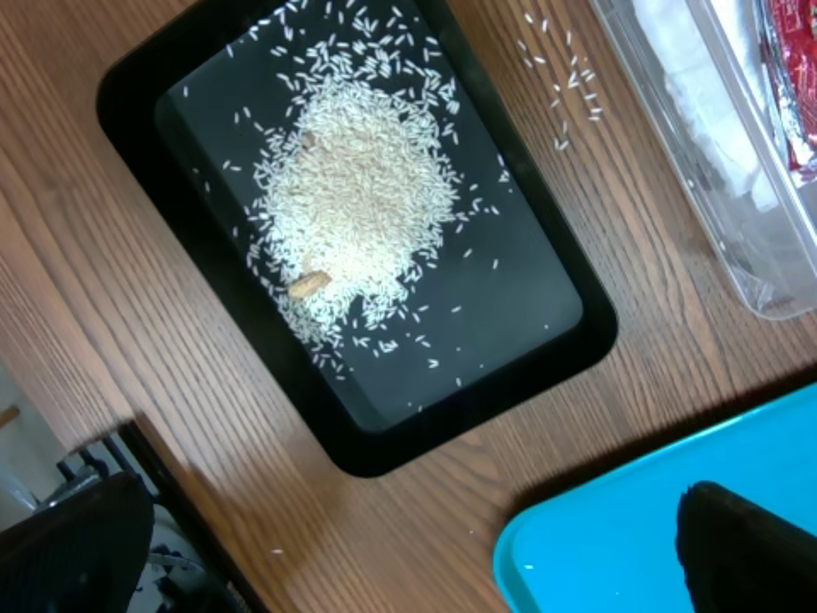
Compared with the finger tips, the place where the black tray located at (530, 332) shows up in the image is higher.
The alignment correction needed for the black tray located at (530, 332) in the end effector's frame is 7 cm right and 9 cm down.
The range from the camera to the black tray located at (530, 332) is 35 cm.
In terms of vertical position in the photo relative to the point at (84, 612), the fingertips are further up.
